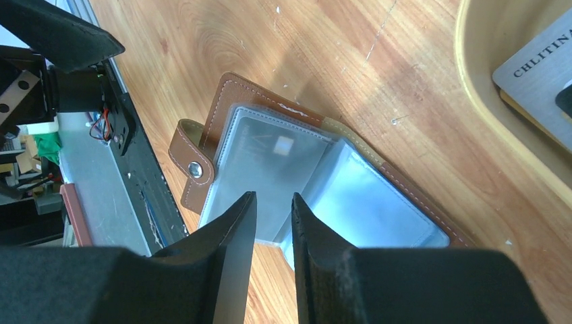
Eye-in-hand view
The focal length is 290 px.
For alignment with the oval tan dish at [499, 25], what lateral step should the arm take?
Right by 8.3 centimeters
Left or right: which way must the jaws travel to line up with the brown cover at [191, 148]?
Left
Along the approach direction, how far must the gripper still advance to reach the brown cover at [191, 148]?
2.9 centimeters
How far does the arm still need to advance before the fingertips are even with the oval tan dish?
2.2 centimeters
